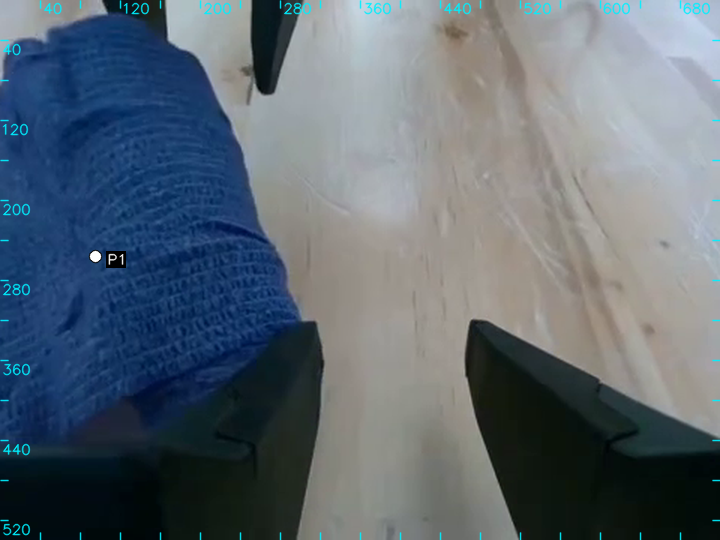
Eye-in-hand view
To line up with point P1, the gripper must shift left.
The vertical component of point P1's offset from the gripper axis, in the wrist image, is 2.3 centimetres up.
